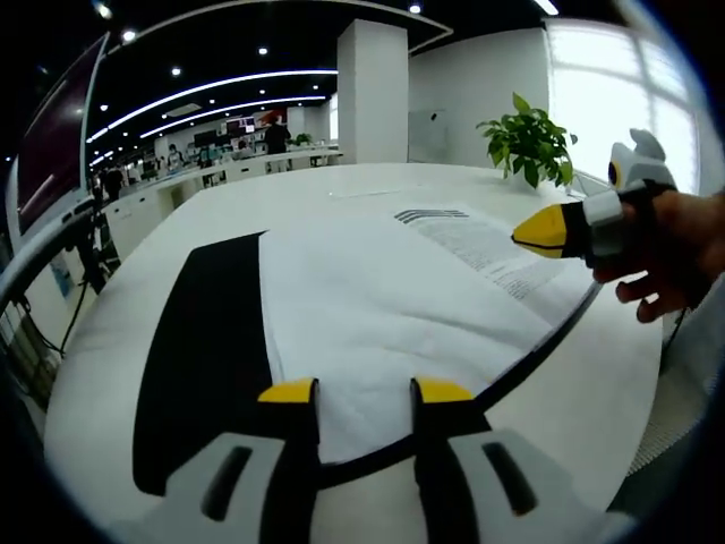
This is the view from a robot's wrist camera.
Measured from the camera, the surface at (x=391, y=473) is 0.080 m away.
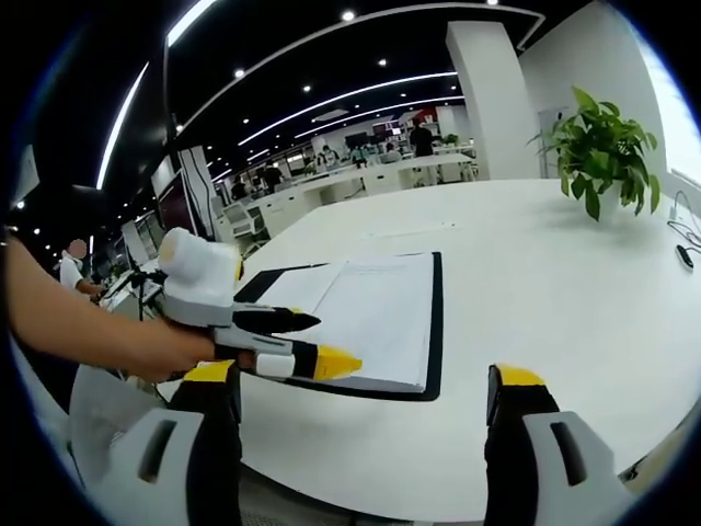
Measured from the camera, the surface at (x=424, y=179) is 4.432 m away.
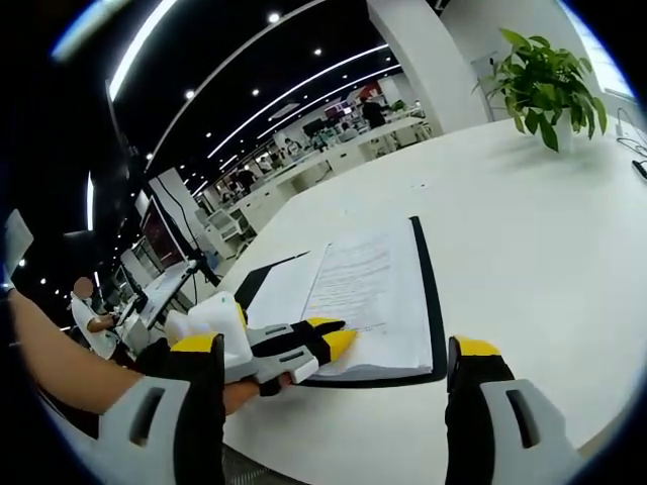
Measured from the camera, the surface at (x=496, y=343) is 0.148 m away.
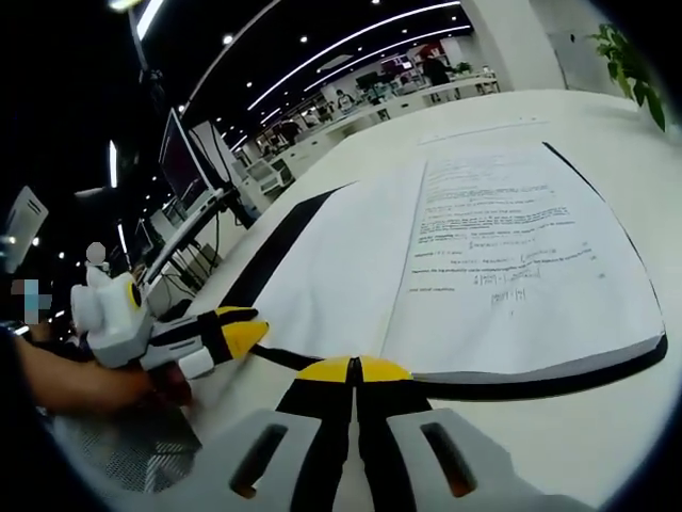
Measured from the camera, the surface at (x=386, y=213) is 0.239 m away.
